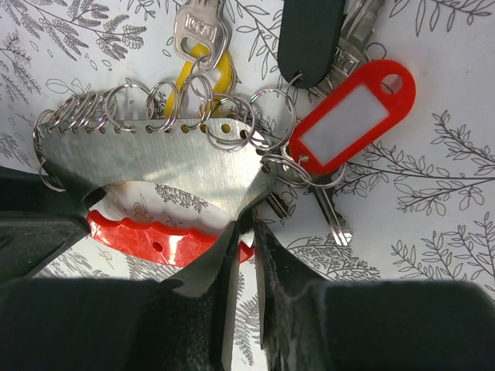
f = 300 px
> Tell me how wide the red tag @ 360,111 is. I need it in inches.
0.9 inches
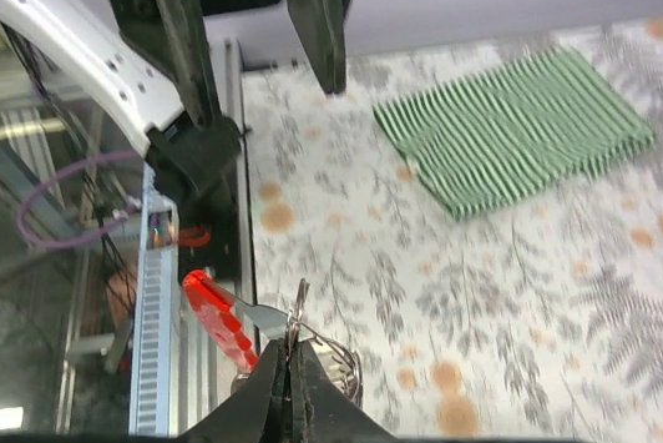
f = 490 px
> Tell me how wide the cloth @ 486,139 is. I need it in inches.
10.7 inches
